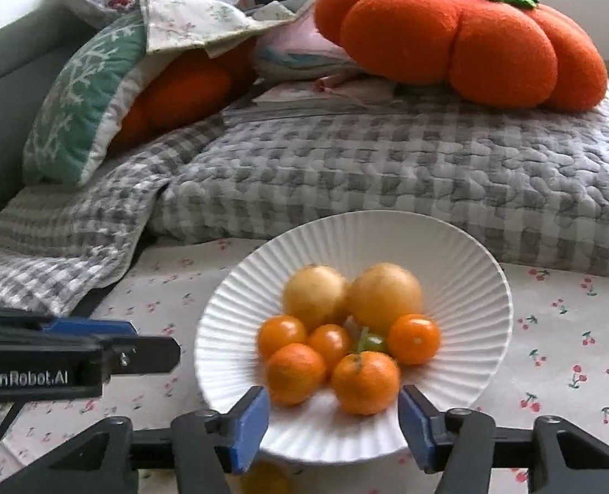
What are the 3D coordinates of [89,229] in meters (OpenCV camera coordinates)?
(-0.270, -0.029, 0.464)

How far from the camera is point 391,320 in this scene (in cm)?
25.3

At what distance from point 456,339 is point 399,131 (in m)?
0.229

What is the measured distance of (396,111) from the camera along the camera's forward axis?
42.8cm

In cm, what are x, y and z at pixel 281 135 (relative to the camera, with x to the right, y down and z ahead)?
(-2.6, -12.4, 44.3)

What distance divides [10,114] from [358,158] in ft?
2.657

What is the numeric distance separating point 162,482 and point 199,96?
52.8 centimetres

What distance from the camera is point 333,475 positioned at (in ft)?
0.707

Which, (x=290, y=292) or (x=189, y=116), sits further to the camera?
(x=189, y=116)

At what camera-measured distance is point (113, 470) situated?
0.062 m

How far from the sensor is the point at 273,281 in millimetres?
322

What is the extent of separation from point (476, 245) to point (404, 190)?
9.0 centimetres

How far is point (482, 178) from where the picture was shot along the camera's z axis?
1.025 ft

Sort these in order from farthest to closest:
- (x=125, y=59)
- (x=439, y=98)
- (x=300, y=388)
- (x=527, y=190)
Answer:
(x=125, y=59), (x=439, y=98), (x=527, y=190), (x=300, y=388)

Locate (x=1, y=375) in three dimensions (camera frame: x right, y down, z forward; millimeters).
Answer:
(-94, 35, 95)

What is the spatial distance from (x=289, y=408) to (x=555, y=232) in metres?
0.240

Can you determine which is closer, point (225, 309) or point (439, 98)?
point (225, 309)

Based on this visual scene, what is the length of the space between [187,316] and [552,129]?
0.390 m

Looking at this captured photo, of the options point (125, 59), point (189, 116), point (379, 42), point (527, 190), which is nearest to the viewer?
point (527, 190)

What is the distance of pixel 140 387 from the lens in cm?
31.1

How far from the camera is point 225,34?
1.742ft

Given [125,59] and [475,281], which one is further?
[125,59]

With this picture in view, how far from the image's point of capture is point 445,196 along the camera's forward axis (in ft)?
1.056
